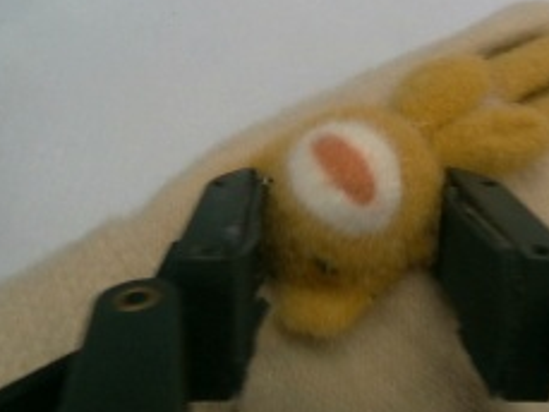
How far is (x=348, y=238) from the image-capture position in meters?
0.094

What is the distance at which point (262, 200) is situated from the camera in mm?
98

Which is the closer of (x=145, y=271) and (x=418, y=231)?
(x=418, y=231)

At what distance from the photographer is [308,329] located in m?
0.098

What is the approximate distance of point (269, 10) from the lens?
202mm

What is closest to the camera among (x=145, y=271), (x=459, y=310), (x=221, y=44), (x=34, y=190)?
(x=459, y=310)

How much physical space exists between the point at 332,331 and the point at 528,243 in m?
0.040

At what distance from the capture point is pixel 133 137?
181mm

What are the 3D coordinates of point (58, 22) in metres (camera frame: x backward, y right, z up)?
(-0.213, -0.087, 0.075)

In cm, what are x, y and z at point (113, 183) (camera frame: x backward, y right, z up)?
(-17.3, -5.2, 0.8)

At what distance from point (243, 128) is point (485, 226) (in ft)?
0.357

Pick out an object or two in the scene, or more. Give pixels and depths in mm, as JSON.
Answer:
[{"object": "top glove", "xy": [363, 192], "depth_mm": 94}]

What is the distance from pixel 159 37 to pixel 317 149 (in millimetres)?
129

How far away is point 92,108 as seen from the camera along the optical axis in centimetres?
18.9

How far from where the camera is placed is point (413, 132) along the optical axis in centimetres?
10.4

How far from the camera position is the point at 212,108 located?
7.18 inches

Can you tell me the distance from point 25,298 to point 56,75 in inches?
3.77

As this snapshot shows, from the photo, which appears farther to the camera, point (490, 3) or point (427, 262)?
point (490, 3)
